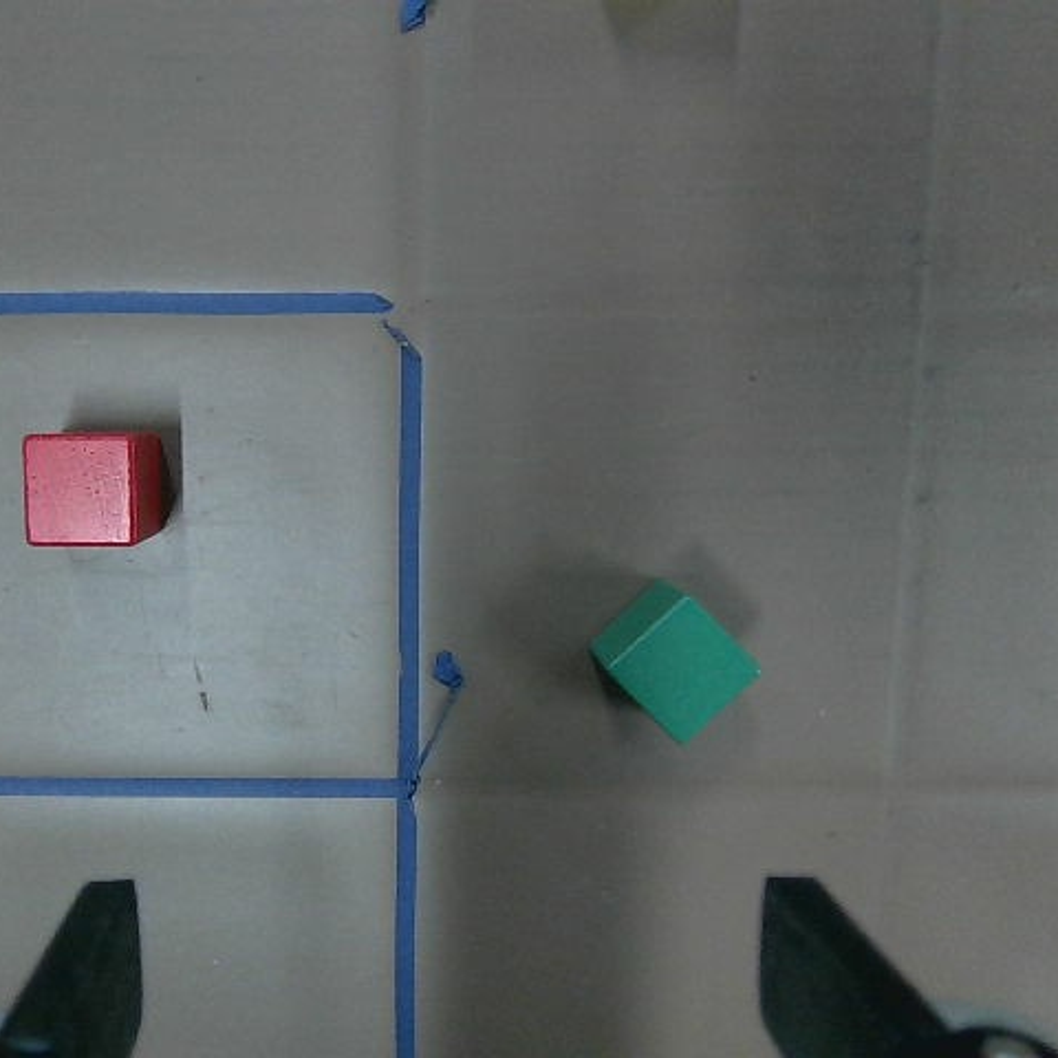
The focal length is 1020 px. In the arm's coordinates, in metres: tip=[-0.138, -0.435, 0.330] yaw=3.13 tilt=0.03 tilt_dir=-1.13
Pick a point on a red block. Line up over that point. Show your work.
Red block: at (95, 486)
Where the gripper would land: (418, 591)
Error right in the picture ≈ -0.140 m
Error up in the picture ≈ 0.056 m
Picture right, in the arm's axes = (cos(yaw), sin(yaw)) = (cos(3.13), sin(3.13)) = (-1.000, 0.012)
Picture up, in the arm's axes = (-sin(yaw), cos(yaw)) = (-0.012, -1.000)
Move = error right × picture right + error up × picture up = -0.140 × (-1.000, 0.012) + 0.056 × (-0.012, -1.000) = (0.139, -0.058) m
Goal = tip + move = (-0.138, -0.435) + (0.139, -0.058) = (0.001, -0.493) m
Distance to move = √(0.139² + (-0.058)²) = 0.151 m
Lined up to begin with (within 0.02 m)? 0.151 ≥ 0.02, so no
